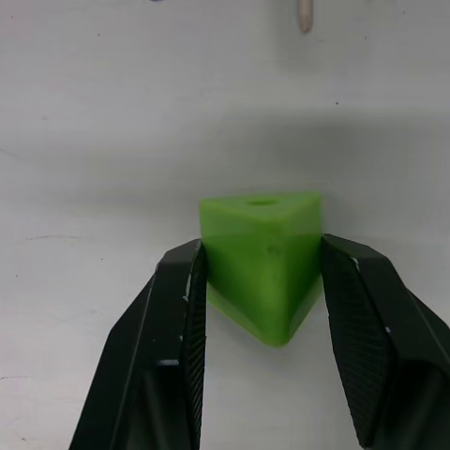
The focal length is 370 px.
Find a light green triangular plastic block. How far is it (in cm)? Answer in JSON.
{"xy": [261, 262], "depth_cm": 8.0}
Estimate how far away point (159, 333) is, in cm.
6.2
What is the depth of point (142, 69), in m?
0.09
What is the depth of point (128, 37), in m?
0.09
